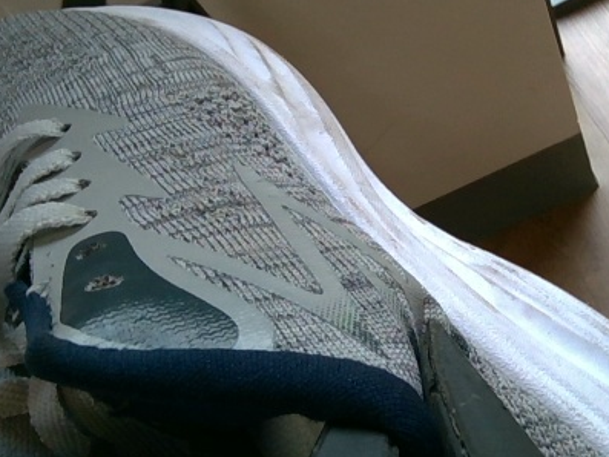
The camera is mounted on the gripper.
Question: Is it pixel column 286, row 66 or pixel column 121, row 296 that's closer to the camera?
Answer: Pixel column 121, row 296

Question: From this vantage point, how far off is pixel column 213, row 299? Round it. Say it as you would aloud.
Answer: Nine centimetres

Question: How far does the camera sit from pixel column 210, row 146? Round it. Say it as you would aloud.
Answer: Thirteen centimetres

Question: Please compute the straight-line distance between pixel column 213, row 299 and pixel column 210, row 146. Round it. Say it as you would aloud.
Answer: Five centimetres

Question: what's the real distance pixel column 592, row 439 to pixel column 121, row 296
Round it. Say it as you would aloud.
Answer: Eight centimetres

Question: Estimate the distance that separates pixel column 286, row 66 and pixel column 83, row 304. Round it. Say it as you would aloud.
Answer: Eleven centimetres

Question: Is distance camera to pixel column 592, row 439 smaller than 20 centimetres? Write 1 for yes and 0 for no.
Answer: 1

